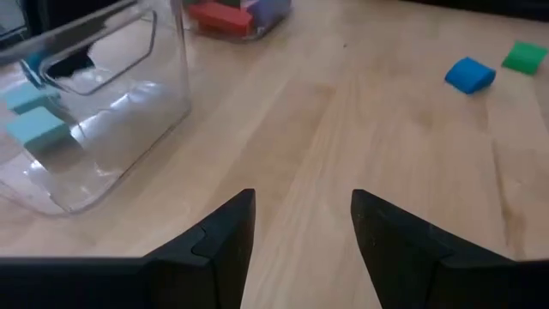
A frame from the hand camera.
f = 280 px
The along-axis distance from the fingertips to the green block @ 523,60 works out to 21 cm.
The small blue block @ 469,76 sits 26 cm from the gripper's fingertips.
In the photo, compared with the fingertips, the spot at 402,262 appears lower.
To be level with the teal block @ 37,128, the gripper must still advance 10 cm.
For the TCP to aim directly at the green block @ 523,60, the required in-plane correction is 25 cm right and 5 cm up.
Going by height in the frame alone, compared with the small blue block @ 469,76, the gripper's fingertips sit lower.
